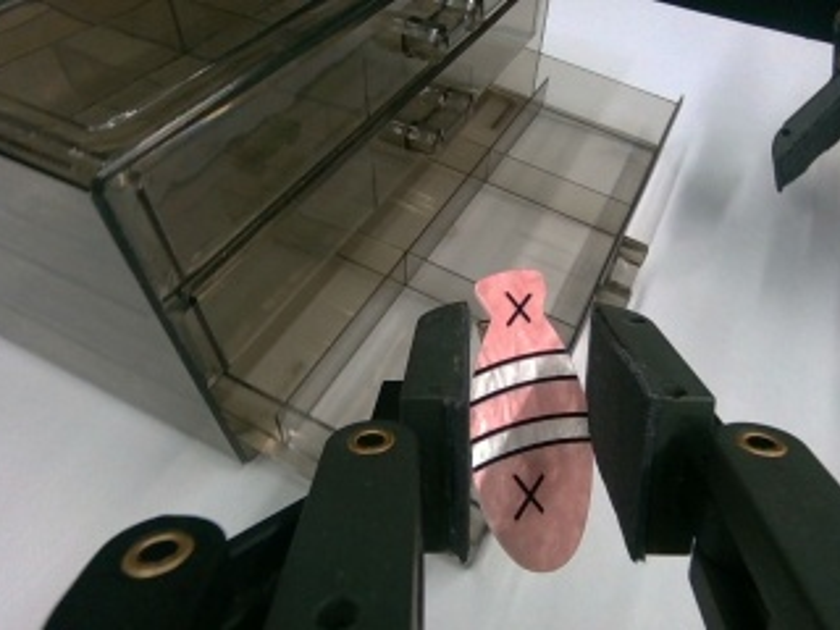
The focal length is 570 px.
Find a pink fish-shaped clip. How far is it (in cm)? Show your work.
Position in the image: (528, 418)
Edges: (517, 270), (541, 571)
Size in pixels = sqrt((541 - 517)**2 + (571 - 270)**2) = 302 px
Physical size ~ 5.3 cm
Depth = focal length * physical size / size in pixels = 570 * 5.3 / 302 = 10.0 cm
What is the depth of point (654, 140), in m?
0.280
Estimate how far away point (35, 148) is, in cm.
9.1
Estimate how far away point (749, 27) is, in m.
0.382
